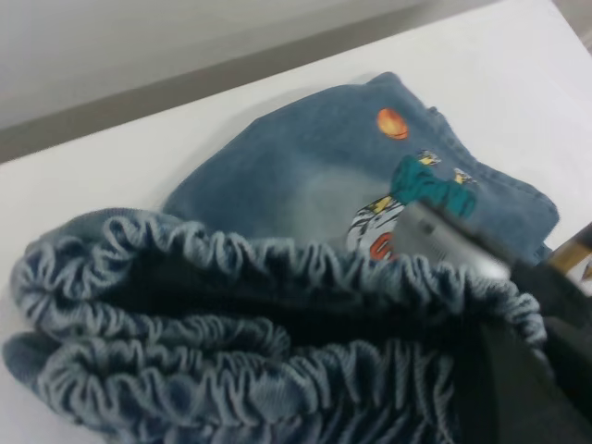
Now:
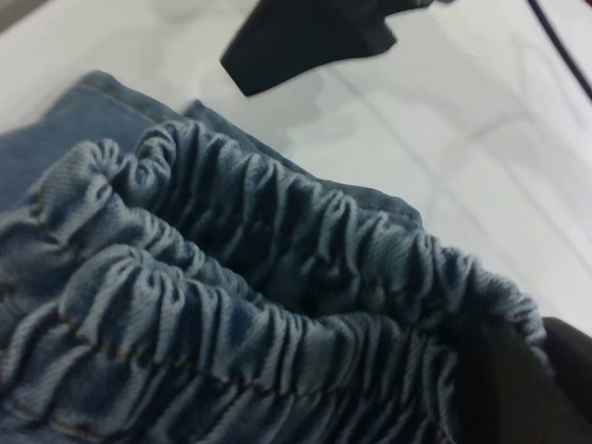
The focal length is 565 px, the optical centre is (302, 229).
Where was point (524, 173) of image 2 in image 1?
out of view
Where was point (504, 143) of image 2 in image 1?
out of view
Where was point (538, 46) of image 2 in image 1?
out of view
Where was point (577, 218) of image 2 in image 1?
out of view
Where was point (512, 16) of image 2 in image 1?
out of view
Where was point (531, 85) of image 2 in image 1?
out of view
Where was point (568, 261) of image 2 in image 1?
out of view
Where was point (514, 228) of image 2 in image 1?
out of view
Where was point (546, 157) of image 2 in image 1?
out of view
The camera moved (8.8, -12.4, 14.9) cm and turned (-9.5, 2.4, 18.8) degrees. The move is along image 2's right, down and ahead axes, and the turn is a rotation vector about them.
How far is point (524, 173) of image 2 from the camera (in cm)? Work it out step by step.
In image 1: out of view, so can't triangulate
Depth ~ 34.3 cm
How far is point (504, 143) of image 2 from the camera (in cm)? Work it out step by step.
In image 1: out of view, so can't triangulate
Depth ~ 34.7 cm
